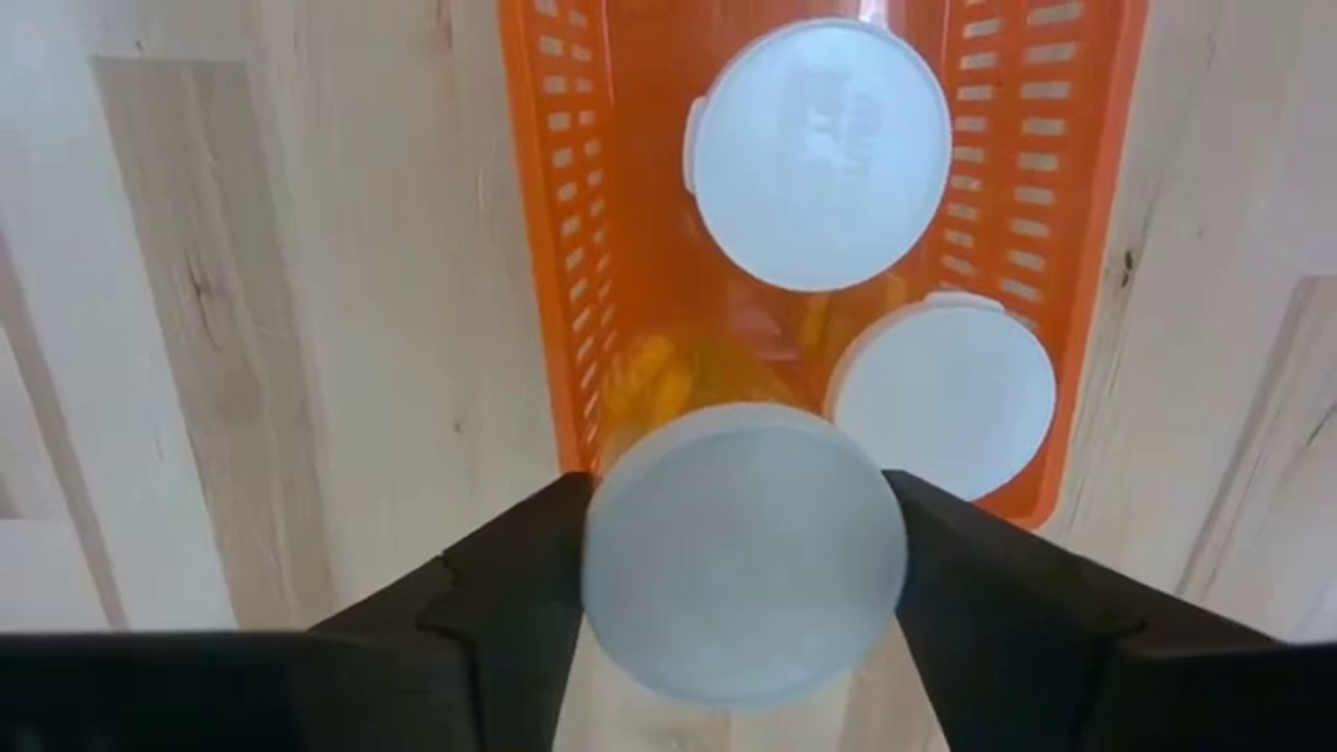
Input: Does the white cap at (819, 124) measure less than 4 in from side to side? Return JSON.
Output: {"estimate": true}
